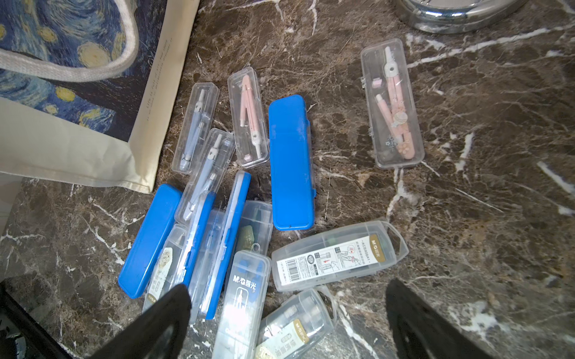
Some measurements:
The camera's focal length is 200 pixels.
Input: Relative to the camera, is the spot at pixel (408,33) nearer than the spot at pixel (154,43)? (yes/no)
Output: Yes.
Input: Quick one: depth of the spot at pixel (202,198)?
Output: Roughly 9.2 inches.
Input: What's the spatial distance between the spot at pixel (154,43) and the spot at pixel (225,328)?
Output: Roughly 14.6 inches.
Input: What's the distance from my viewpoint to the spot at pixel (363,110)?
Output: Roughly 9.6 inches.
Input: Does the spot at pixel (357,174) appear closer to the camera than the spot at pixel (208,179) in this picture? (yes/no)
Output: Yes.
